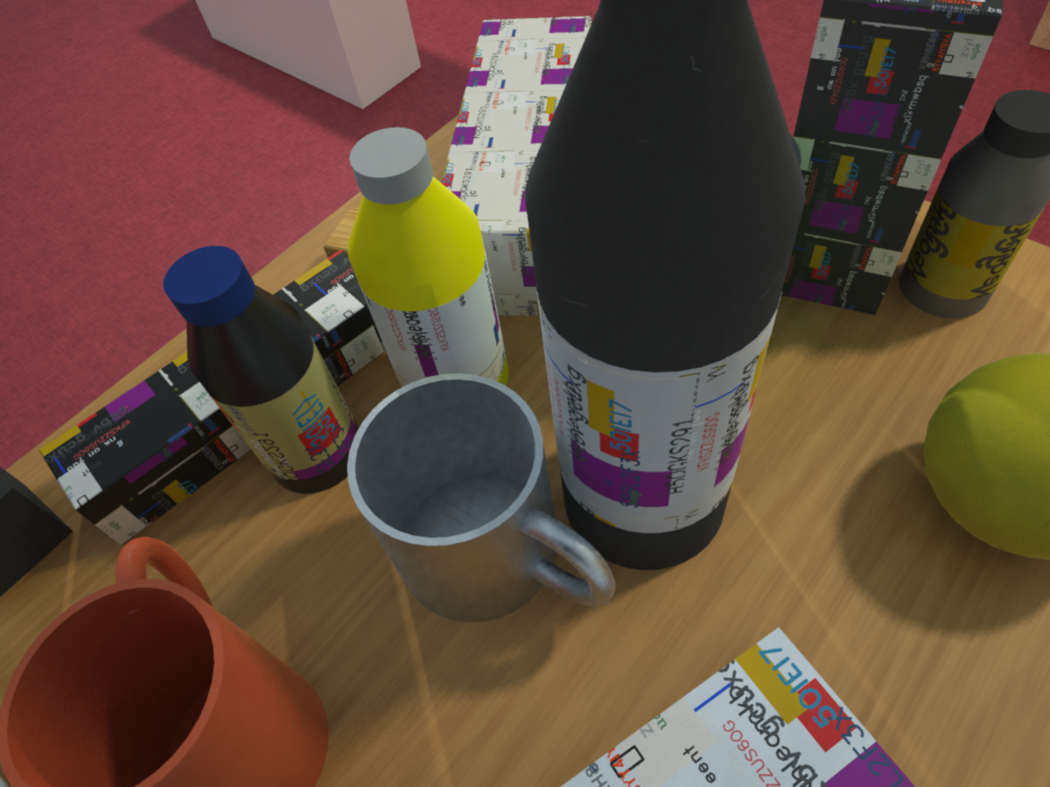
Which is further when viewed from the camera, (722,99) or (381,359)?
(381,359)

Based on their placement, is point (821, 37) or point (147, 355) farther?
point (147, 355)

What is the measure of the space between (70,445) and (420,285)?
194 millimetres

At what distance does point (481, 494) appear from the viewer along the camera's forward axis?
36.6 centimetres

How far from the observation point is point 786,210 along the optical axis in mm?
191

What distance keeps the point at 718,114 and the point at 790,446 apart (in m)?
0.235

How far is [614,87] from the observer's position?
169 millimetres

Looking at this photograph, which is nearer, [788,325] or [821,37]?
[821,37]

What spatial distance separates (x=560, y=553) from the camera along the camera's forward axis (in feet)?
0.906

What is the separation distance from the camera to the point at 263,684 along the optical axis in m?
0.258

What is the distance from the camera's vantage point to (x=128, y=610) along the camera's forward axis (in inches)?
10.23

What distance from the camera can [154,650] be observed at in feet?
0.934

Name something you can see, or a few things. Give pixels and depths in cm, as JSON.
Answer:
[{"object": "bottle", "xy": [982, 210], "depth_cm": 34.6}, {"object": "box", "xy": [183, 423], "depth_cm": 36.3}]

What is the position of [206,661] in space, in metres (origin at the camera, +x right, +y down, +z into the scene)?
(-0.130, 0.109, 0.310)

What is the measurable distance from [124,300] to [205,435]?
1237 mm

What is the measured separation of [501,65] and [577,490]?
11.30 inches

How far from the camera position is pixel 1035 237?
1297 mm

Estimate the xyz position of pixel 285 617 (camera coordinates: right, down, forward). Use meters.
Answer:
(-0.109, 0.102, 0.345)
